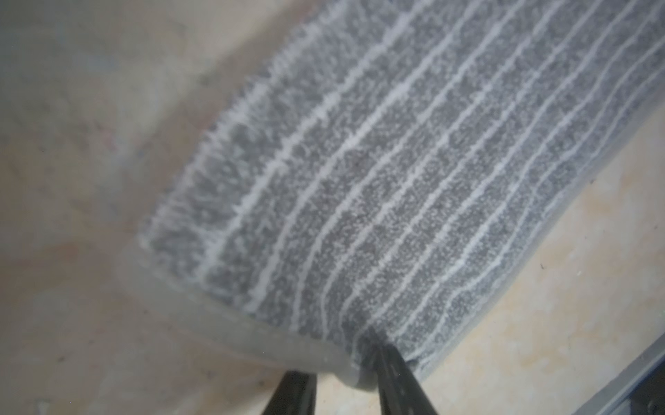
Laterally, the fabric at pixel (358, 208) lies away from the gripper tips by 0.7 centimetres to the right.
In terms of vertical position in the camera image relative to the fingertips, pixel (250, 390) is further down.
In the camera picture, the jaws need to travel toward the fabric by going up.
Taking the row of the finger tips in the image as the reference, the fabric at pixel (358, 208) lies above it.
